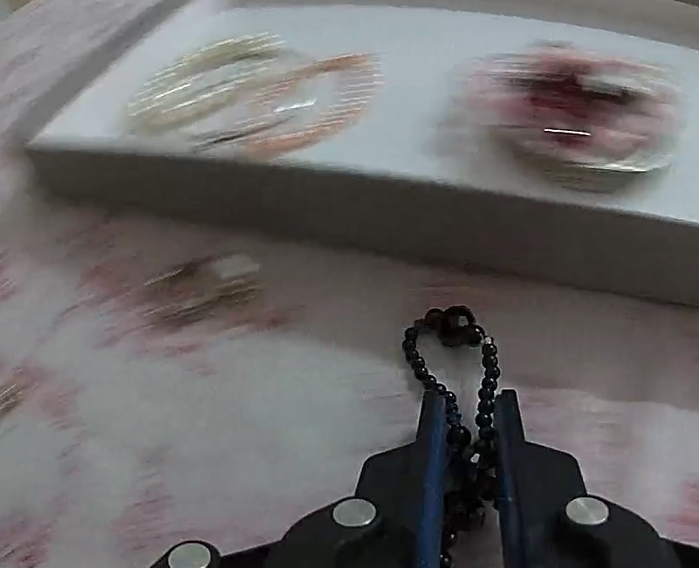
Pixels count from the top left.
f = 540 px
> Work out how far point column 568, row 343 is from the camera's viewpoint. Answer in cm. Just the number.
13.4
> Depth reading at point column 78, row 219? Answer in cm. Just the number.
20.3
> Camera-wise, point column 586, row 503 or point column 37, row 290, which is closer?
point column 586, row 503
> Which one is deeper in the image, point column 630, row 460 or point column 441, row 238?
point column 441, row 238
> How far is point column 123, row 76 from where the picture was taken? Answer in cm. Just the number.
25.3
